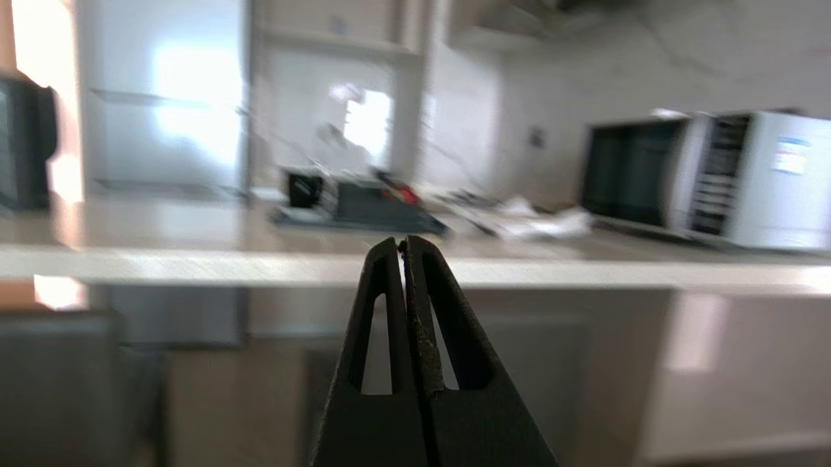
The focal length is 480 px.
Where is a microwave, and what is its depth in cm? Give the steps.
Location: (721, 179)
Edge pixels: (707, 115), (707, 240)
Apparent size = 240 - 115 = 125 px
True size ≈ 27.5 cm
Depth = focal length · true size / apparent size = 480 · 27.5 / 125 = 105.6 cm
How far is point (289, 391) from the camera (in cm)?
201.5
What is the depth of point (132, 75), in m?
2.02
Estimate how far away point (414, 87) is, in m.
2.59
